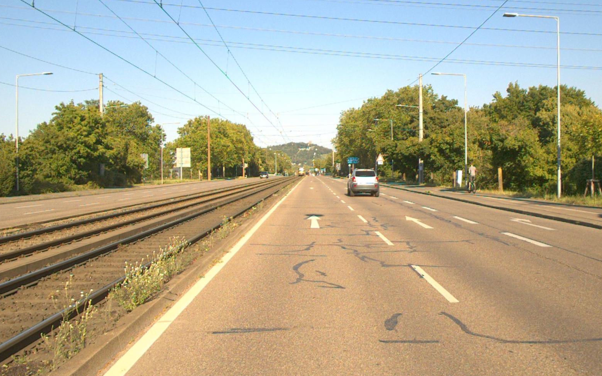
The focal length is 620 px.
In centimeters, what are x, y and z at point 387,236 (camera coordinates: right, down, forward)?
(202, 108, 1449)

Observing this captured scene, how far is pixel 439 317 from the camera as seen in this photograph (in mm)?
6494

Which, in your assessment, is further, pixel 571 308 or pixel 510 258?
pixel 510 258

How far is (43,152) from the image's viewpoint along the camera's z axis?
2246 inches

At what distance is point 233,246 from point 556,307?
6.99m

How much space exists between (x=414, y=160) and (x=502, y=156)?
31.0 meters

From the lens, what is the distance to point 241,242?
43.6ft

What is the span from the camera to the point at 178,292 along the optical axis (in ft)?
24.9

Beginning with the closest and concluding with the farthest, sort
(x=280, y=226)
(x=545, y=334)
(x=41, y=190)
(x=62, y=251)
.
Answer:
(x=545, y=334) < (x=62, y=251) < (x=280, y=226) < (x=41, y=190)

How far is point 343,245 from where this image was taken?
12.9 meters

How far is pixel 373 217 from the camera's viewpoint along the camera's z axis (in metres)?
20.3

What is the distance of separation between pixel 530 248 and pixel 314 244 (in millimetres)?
4422

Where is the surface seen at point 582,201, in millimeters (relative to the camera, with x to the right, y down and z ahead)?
(11856, 557, 25730)

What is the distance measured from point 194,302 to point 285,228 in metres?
9.25

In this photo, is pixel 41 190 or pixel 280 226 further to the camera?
pixel 41 190

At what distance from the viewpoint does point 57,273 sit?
1008 centimetres

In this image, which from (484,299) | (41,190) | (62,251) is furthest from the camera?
(41,190)

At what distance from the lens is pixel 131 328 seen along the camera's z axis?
573 centimetres

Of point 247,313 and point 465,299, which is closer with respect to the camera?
point 247,313

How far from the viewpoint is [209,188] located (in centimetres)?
5001

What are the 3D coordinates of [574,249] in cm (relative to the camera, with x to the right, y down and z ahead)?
(533, 114, 1192)

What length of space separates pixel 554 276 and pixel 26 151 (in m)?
44.4

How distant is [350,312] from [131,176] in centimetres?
7663
